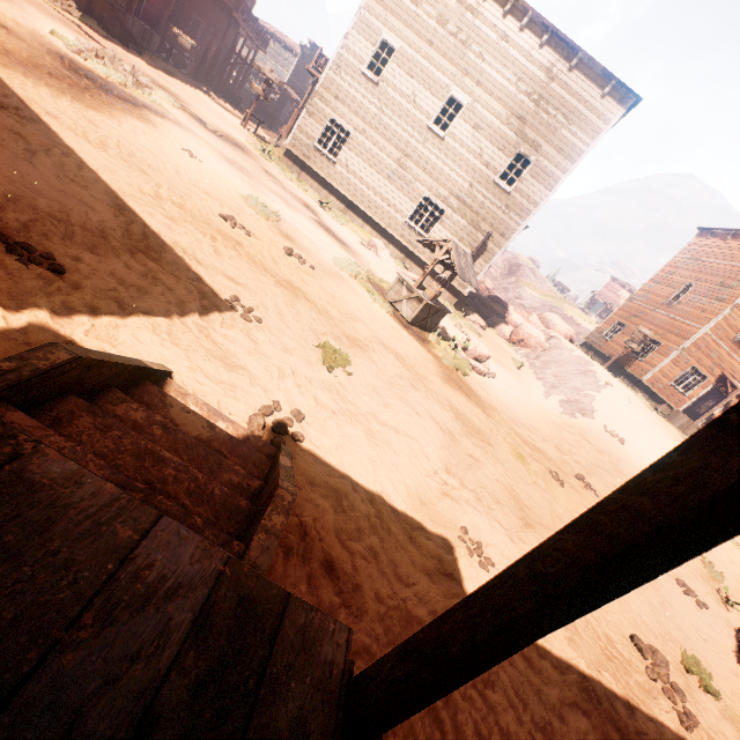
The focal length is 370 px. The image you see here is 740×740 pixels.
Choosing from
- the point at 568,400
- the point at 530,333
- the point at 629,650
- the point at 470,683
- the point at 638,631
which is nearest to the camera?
the point at 470,683

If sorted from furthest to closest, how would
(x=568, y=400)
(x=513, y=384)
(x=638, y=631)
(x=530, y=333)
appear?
(x=530, y=333) → (x=568, y=400) → (x=513, y=384) → (x=638, y=631)

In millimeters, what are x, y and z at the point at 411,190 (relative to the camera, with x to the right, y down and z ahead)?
(2023, -8861, 18234)

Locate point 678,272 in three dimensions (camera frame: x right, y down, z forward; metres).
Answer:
(20.99, -6.66, 25.20)

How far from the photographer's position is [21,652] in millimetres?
814

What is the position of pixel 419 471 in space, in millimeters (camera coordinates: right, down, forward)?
(581, 1195, 4371)

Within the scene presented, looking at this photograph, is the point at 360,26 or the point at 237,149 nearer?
the point at 237,149

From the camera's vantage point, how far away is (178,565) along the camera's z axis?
114 centimetres

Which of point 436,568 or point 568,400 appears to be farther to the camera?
point 568,400

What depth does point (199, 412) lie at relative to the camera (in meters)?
2.84

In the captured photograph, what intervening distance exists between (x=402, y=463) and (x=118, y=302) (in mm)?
3299

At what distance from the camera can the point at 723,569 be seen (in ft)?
31.9

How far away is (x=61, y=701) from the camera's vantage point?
0.80 meters

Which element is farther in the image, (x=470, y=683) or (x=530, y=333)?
(x=530, y=333)

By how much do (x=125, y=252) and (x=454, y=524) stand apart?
4638 mm

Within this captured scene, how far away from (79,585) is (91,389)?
4.17 ft

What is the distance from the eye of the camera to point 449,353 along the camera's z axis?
35.0 ft

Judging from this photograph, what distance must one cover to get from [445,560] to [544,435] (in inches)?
318

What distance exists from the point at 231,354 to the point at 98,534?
9.43 feet

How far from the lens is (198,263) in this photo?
4.91 metres

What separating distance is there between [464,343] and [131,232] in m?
8.90

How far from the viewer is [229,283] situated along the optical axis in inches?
196

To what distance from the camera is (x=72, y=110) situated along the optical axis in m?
6.27
